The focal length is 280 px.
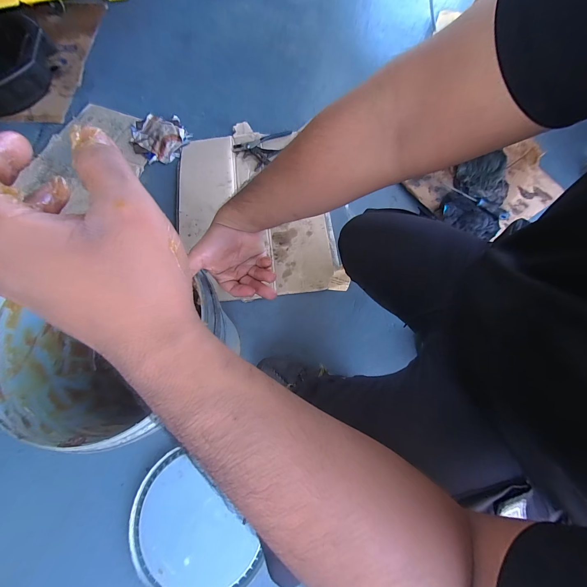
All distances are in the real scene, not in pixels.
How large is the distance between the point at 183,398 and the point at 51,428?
40.2 centimetres

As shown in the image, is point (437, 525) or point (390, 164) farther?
point (390, 164)

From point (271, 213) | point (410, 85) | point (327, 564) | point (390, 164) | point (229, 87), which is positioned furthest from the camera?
point (229, 87)

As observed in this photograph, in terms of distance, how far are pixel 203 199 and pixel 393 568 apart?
3.017 ft

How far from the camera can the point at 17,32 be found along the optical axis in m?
1.005

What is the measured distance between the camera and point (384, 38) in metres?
1.111

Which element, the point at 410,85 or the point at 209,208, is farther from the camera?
the point at 209,208

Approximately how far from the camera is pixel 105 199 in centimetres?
12.4

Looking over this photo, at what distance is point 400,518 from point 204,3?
61.78 inches

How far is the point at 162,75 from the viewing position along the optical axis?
1.067 m

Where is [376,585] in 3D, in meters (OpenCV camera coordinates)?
(0.041, 0.142, 0.136)

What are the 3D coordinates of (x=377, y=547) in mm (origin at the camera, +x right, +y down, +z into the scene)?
(42, 126, 139)

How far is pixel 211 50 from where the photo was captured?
1.102m

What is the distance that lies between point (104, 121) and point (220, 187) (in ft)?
1.982

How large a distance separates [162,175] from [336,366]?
2.748 feet

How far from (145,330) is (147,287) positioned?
0.021 meters

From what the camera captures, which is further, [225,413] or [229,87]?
[229,87]

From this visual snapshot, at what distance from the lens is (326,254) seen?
0.820 m

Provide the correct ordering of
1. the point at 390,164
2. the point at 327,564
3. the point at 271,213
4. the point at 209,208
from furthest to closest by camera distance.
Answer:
the point at 209,208 → the point at 271,213 → the point at 390,164 → the point at 327,564

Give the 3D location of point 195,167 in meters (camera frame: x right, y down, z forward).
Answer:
(-0.302, -0.388, 0.859)

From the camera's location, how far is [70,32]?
4.040 feet

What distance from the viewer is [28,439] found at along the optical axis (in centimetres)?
35.1

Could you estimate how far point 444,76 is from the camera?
0.640ft
